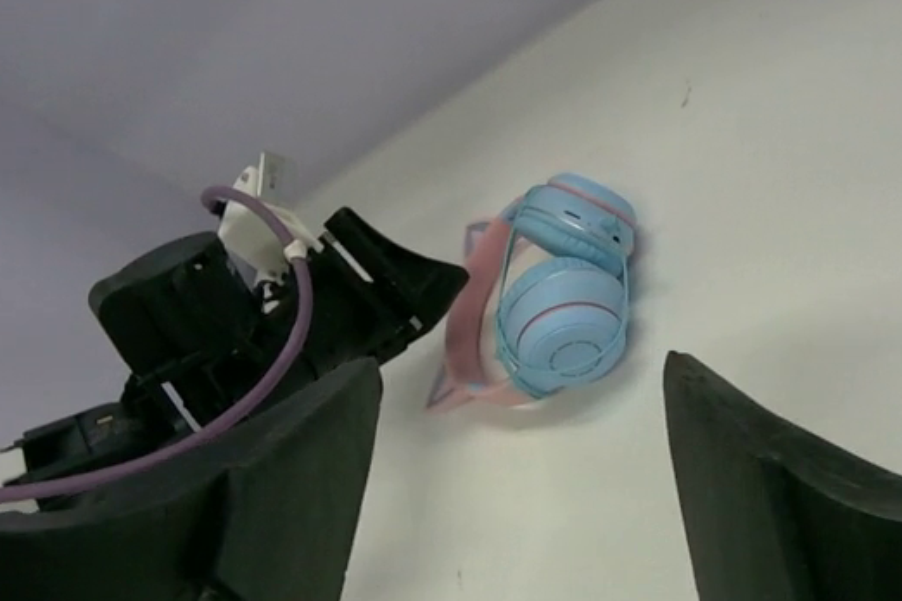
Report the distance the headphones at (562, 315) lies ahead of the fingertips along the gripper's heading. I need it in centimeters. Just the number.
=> 16.5
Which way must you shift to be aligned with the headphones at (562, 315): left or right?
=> right
